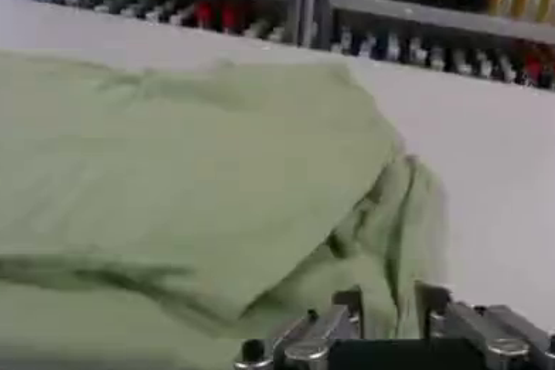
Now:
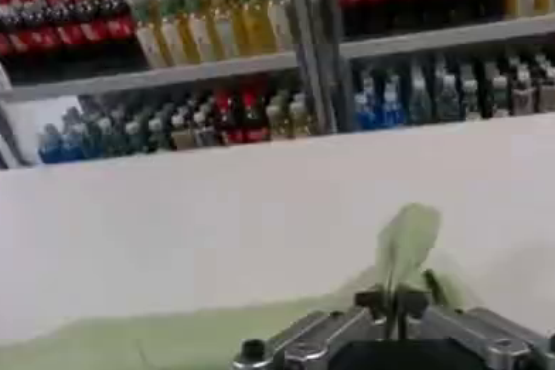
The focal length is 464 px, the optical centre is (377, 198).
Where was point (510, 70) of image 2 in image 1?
[475, 63]
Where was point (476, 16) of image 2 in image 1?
[459, 4]
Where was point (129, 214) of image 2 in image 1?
[129, 62]
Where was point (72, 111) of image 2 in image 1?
out of view
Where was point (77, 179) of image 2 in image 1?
[74, 23]
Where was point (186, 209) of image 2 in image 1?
[184, 71]
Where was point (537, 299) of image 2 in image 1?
[463, 190]
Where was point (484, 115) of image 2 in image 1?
hidden
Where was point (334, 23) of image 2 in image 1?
out of view
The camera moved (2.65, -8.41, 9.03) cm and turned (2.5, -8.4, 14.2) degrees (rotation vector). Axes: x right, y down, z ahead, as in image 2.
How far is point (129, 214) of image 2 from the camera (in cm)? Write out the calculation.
In image 1: (129, 62)
Lens distortion: small
Corrected for the turn = (129, 62) rotated by (-2.5, 8.4, -14.2) degrees = (191, 144)
Disparity in y = 144 - 214 = -70 px
Pixels from centre = 144 - 198 = -54 px
Depth = (focal length * move down - pixels from centre * move ahead) / disparity = (464 * (-8.41) - (-54) * 9.03) / (-70) = (-3902.24 - (-487.62)) / (-70) = -3414.62 / (-70) = 48.8 cm
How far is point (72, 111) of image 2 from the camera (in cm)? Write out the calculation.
In image 1: out of view, so can't triangulate
Depth: about 148.9 cm
